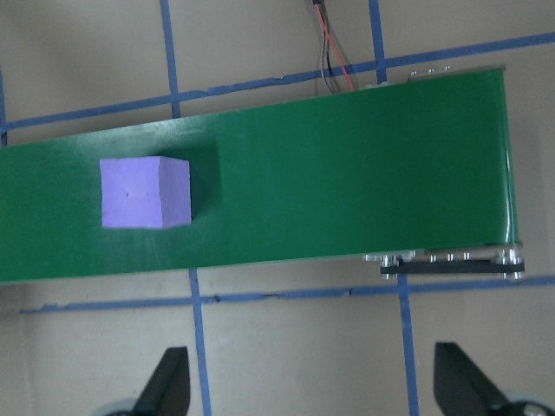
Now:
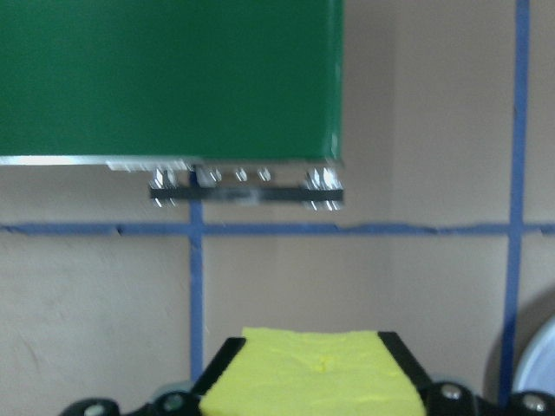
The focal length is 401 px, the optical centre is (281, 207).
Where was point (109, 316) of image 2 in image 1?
[346, 352]
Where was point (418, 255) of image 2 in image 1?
out of view
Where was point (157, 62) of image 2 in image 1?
[395, 197]
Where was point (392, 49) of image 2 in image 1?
[539, 154]
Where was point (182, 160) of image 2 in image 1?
[411, 252]
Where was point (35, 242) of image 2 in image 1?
[293, 303]
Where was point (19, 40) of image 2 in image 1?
[311, 192]
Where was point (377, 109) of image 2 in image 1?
[532, 196]
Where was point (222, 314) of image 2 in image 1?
[426, 348]
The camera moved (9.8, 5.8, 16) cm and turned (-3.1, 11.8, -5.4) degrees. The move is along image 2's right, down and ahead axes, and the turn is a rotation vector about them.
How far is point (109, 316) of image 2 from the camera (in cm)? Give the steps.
In image 1: (346, 352)
Lens distortion: small
With the camera's turn undone = (346, 352) rotated by (3.1, -11.8, 5.4) degrees = (250, 328)
Disparity in x = 250 - 109 = 141 px
Pixels from centre = 250 - 281 = -31 px
Depth = (focal length · move right - pixels from centre · move ahead) / disparity = (401 · 9.8 - (-31) · 16) / 141 = (3929.8 - (-496)) / 141 = 4425.8 / 141 = 31.4 cm
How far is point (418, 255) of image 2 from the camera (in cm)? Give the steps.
In image 1: out of view, so can't triangulate
Depth ≈ 30.7 cm
